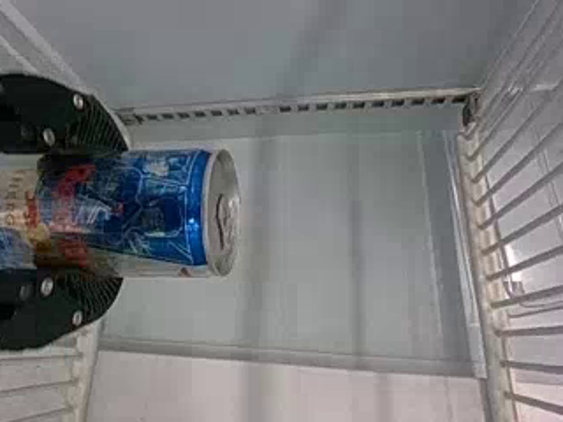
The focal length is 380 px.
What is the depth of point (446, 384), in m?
0.236
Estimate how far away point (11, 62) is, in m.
0.224
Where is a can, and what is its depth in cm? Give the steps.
Location: (69, 215)
Edge pixels: (83, 157), (83, 266)
Apparent size = 266 - 157 = 109 px
True size ≈ 4.4 cm
Distance = focal length · true size / apparent size = 380 · 4.4 / 109 = 15.3 cm
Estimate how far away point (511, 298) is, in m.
0.214
